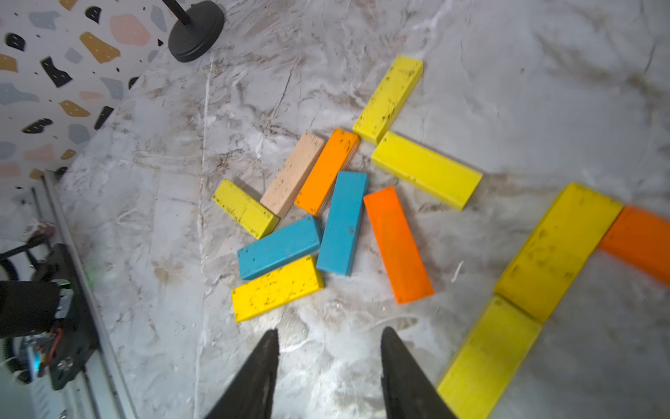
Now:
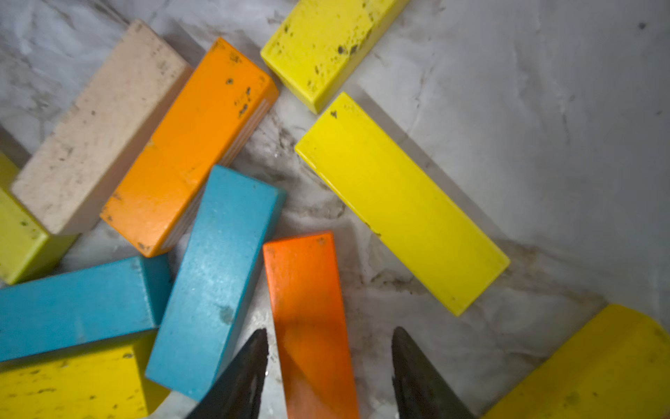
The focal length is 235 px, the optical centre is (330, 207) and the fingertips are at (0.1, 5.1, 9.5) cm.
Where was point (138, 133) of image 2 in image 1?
[307, 168]
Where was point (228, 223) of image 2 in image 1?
[347, 192]
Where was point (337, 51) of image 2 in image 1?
[382, 118]
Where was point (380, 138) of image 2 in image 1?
[408, 145]
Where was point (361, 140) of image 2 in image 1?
[398, 145]
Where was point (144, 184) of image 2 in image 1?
[311, 186]
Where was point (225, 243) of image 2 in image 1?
[346, 201]
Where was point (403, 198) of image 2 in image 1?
[422, 162]
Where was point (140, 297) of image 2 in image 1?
[312, 231]
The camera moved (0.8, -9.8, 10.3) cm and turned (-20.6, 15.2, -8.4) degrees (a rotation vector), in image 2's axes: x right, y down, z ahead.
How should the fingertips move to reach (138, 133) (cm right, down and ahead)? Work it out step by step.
Match in image 1: (307, 168)
Lens distortion: small
With the camera's turn undone = (307, 168) rotated by (20.6, -15.2, 8.4) degrees = (246, 56)
Disparity in x = 246 - 138 = 108 px
Pixels from centre = 246 - 330 = -84 px
Depth = (focal length * move right - pixels from centre * move ahead) / disparity = (235 * 0.8 - (-84) * 10.3) / 108 = (188 - (-865.2)) / 108 = 1053.2 / 108 = 9.8 cm
Right of the camera ≈ -8.1 cm
Down from the camera ≈ -2.9 cm
From the fingertips = (right, down, depth) - fingertips = (-8.1, -2.9, 9.8) - (0.1, 5.1, 9.5) = (-8.2, -8.0, 0.3) cm
Would closing now pinch that exact spot? no
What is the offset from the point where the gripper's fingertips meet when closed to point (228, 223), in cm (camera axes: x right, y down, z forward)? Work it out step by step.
Match in image 1: (347, 192)
Lens distortion: small
With the camera's turn undone = (347, 192) rotated by (20.6, -15.2, 8.4) degrees = (291, 98)
Disparity in y = 98 - 223 = -125 px
Pixels from centre = 98 - 207 = -109 px
Depth = (focal length * move down - pixels from centre * move ahead) / disparity = (235 * (-9.8) - (-109) * 10.3) / (-125) = (-2303 - (-1122.7)) / (-125) = -1180.3 / (-125) = 9.4 cm
Right of the camera = (x - centre x) * depth / focal length = (228 - 330) * 9.4 / 235 = -4.1 cm
Down from the camera = (y - centre y) * depth / focal length = (223 - 207) * 9.4 / 235 = 0.6 cm
From the fingertips = (right, down, depth) - fingertips = (-4.1, 0.6, 9.4) - (0.1, 5.1, 9.5) = (-4.2, -4.5, -0.1) cm
Would closing now pinch that exact spot? no
